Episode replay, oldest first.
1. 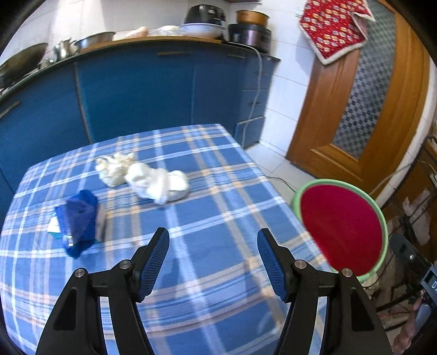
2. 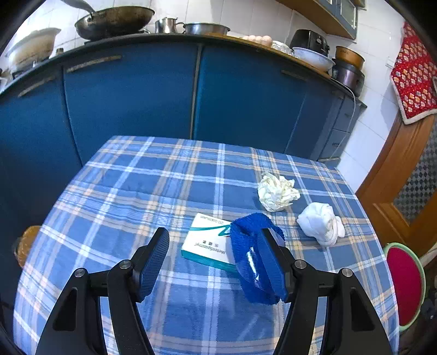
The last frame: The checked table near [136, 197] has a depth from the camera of 21.5 centimetres.
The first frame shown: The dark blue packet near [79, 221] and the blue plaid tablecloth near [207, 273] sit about 14.5 centimetres from each other.
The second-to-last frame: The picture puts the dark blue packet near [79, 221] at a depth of 12.9 centimetres.
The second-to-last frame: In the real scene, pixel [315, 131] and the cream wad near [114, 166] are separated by 123.2 centimetres, point to point.
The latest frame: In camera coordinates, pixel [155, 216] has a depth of 19.7 centimetres.
